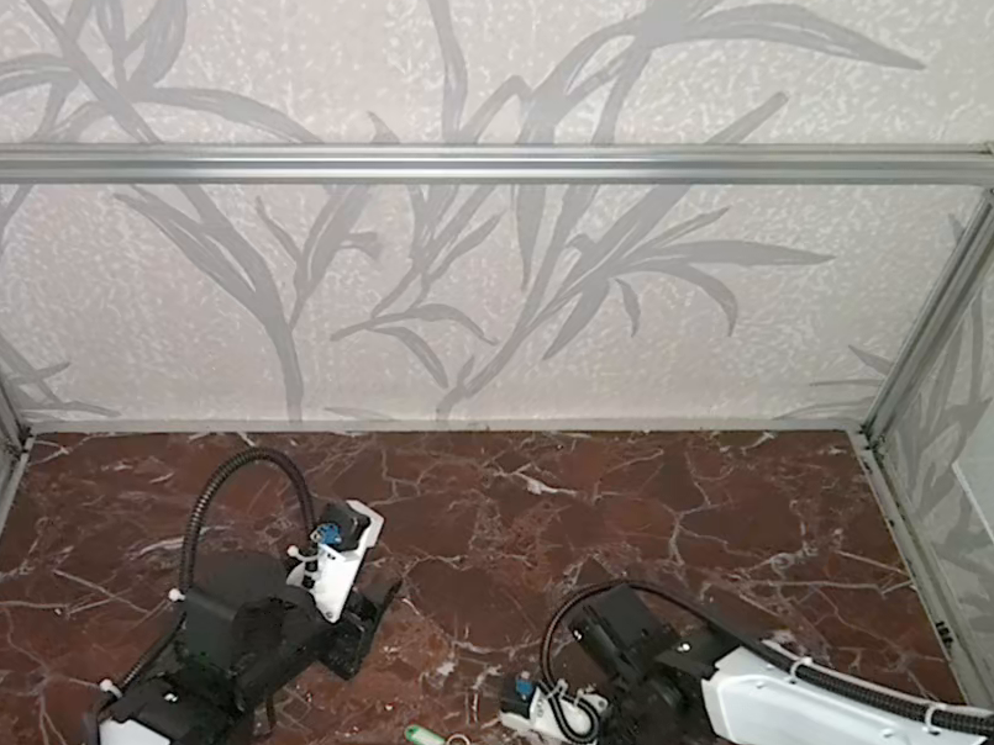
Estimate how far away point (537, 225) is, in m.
1.05
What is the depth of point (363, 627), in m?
0.72
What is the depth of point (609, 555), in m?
1.11
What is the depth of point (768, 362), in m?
1.22
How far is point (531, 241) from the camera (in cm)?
106.9
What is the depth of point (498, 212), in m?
1.04
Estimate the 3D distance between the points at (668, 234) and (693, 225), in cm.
2.9
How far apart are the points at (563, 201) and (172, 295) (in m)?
0.48
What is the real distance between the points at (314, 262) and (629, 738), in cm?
65.5
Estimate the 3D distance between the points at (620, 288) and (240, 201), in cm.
46.8
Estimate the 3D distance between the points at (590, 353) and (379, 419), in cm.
30.1
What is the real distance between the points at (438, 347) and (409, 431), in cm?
12.7
